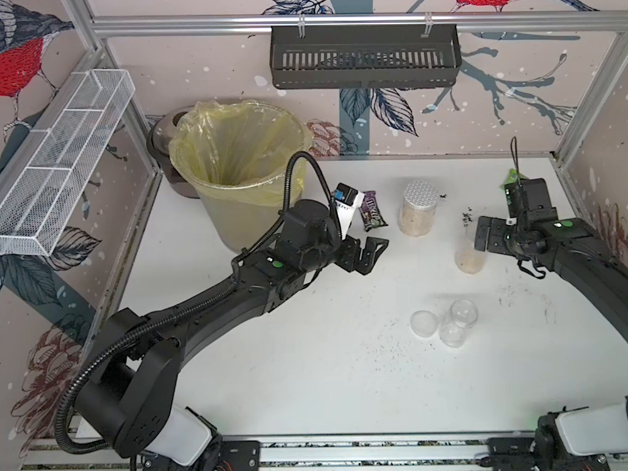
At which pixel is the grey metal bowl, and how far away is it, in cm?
(158, 139), 105.3 cm
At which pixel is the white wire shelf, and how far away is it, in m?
(91, 102), 0.921 m
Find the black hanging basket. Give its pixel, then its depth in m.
(318, 60), 1.084 m
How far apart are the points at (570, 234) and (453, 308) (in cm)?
29.2
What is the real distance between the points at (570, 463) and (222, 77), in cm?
106.7
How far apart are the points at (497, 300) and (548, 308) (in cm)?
10.7
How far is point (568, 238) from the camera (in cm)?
59.7
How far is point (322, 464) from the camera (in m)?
0.762
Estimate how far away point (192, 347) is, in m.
0.484
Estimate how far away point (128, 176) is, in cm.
117.8
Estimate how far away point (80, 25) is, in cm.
93.1
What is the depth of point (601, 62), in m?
1.042
